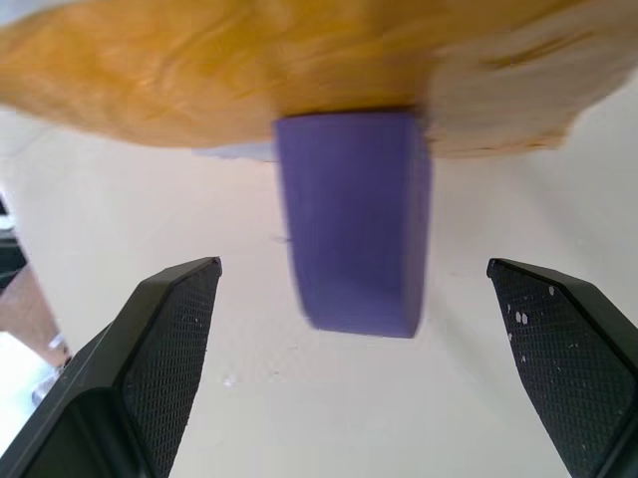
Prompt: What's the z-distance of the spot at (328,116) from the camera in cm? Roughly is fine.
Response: roughly 8 cm

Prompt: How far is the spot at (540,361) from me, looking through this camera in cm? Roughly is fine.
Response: roughly 8 cm

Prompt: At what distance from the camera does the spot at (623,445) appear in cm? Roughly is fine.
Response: roughly 6 cm

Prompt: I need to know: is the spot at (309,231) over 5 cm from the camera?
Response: yes

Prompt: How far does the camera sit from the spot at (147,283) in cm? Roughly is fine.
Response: roughly 8 cm

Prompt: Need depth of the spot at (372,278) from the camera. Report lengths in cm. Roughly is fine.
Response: roughly 7 cm

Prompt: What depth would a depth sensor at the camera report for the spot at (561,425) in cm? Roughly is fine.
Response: roughly 7 cm

